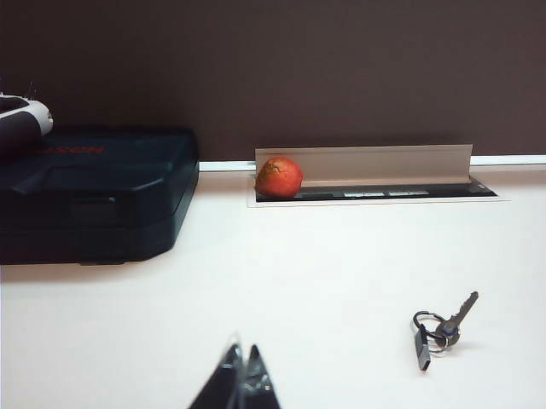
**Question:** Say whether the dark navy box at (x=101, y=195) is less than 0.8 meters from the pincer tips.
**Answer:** Yes.

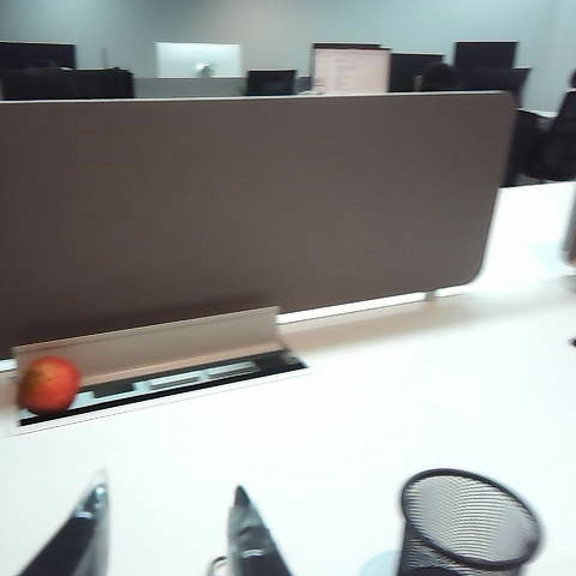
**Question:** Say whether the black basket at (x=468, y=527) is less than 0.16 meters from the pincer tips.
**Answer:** No.

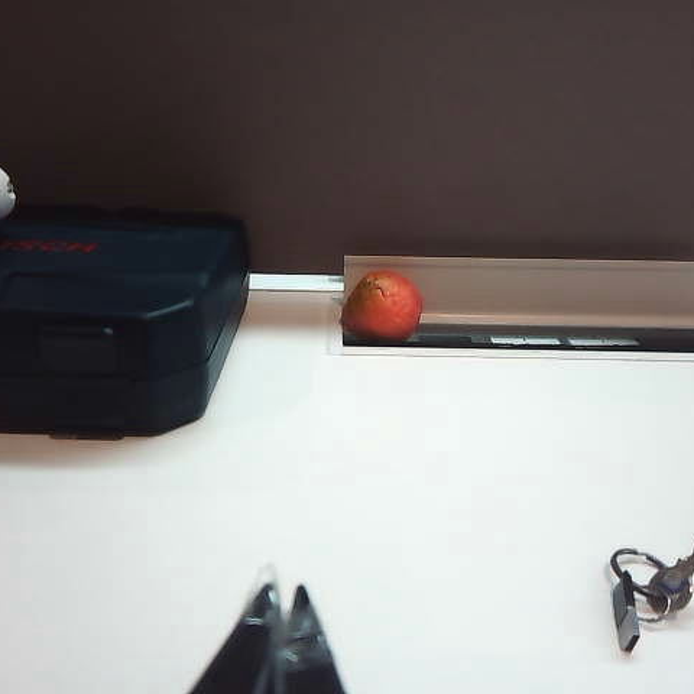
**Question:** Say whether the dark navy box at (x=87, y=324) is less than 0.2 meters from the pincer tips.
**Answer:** No.

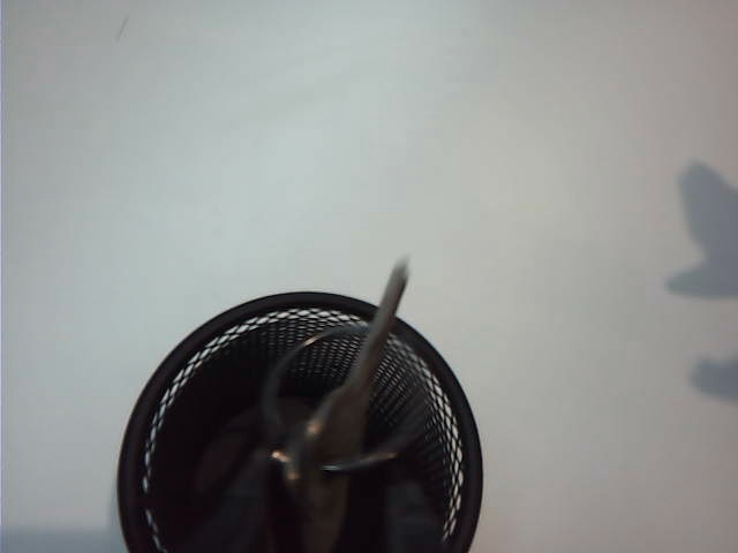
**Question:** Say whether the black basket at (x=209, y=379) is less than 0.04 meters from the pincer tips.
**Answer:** No.

